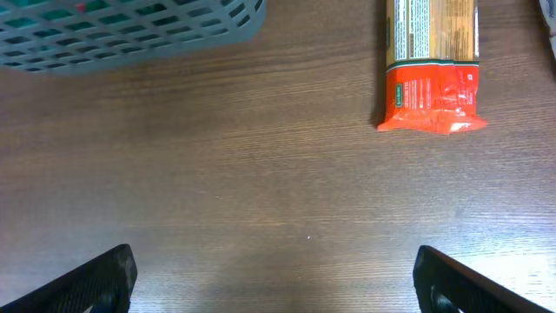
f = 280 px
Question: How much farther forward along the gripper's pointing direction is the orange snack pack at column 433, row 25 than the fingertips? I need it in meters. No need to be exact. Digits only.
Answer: 0.24

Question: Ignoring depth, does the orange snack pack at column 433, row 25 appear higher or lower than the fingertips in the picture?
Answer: higher

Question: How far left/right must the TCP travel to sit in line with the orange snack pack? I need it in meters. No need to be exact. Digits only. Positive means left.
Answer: -0.16

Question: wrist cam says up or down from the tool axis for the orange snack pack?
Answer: up

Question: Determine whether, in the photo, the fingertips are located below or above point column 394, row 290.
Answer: above

